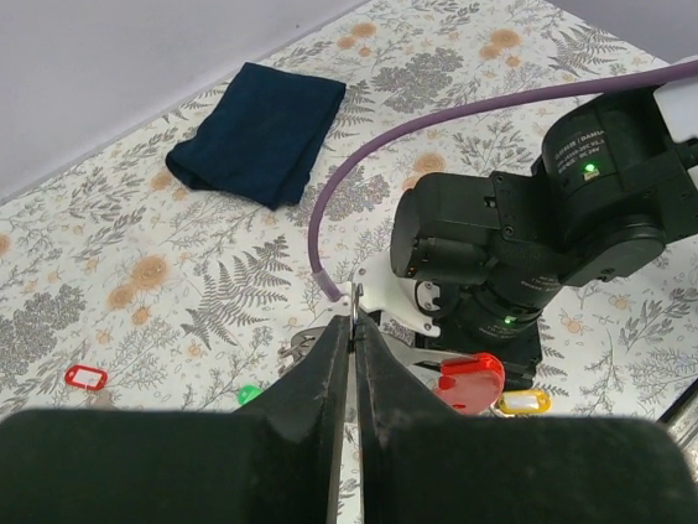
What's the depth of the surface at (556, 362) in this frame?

~0.466 meters.

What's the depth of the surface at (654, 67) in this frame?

~0.669 meters.

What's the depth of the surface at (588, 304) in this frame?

~0.494 meters.

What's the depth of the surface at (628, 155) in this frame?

~0.227 meters.

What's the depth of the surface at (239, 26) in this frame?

~0.725 meters.

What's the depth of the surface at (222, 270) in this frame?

~0.559 meters.

